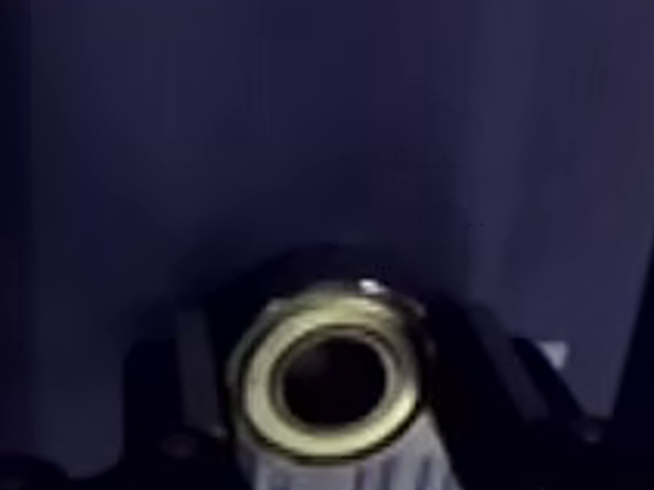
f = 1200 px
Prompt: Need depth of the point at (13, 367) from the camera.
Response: 178 mm

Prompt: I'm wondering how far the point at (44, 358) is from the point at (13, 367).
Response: 5 mm

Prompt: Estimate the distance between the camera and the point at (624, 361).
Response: 199 mm

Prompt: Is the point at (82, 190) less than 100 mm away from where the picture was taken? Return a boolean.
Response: false

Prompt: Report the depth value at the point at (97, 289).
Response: 176 mm

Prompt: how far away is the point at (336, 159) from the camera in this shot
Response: 173 mm

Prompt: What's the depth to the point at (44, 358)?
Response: 179 mm

